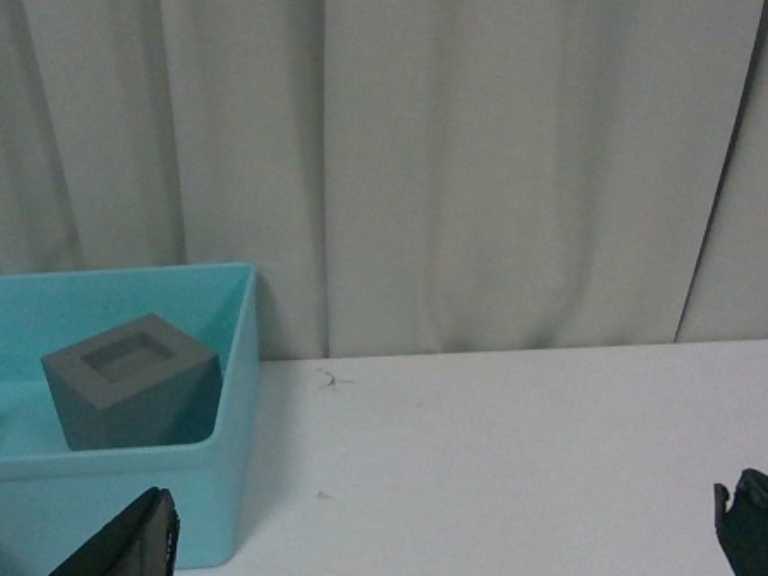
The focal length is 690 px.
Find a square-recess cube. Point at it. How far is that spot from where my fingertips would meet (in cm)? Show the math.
Where the fingertips would meet: at (420, 494), depth ≈ 10.0 cm
Square-recess cube: at (138, 384), depth ≈ 44.4 cm
Ahead = object depth - fingertip depth = 44.4 - 10.0 = 34.4 cm
Right of the fingertips ≈ -15.7 cm
Down from the fingertips ≈ 0.6 cm
Straight-line distance = √(ahead² + right² + down²) = √(34.4² + (-15.7)² + 0.6²) = 37.8 cm
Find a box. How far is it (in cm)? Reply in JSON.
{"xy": [9, 422], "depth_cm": 54.8}
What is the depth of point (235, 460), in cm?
43.2
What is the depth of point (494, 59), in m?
0.484
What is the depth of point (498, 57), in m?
0.483
